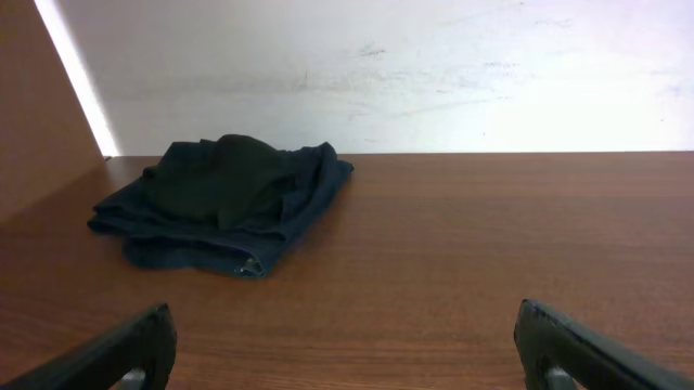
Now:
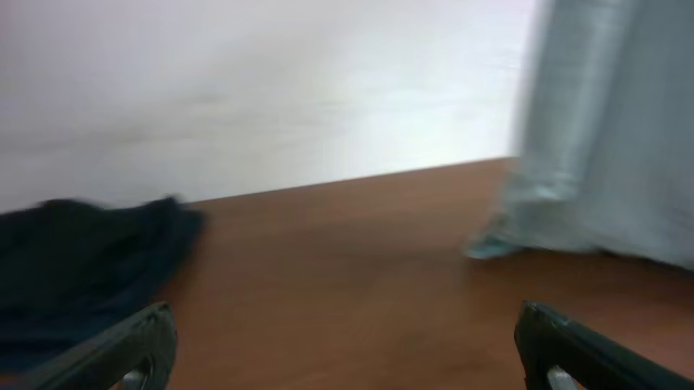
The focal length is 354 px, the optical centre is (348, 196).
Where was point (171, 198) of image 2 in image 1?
[328, 144]
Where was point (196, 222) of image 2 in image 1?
[344, 172]
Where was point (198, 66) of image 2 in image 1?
[367, 19]
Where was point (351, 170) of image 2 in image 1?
[504, 143]
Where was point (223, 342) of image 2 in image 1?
[367, 287]
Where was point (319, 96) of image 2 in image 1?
[484, 57]
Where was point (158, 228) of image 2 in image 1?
[314, 171]
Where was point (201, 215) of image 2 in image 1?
[348, 166]
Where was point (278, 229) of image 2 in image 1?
[421, 191]
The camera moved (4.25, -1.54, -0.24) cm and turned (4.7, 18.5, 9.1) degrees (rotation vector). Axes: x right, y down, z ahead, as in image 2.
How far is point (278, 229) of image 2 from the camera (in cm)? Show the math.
Match in image 1: (421, 191)
Lens distortion: small
Corrected for the turn = (421, 191) rotated by (-4.7, -18.5, -9.1) degrees = (307, 218)
Shift in x = 307 - 278 = 29 px
Pixels from centre = 307 - 348 = -41 px
Depth = (focal length × move right - pixels from centre × move ahead) / shift = (354 × 4.25 - (-41) × (-0.24)) / 29 = (1504.5 - 9.84) / 29 = 1494.66 / 29 = 51.5 cm
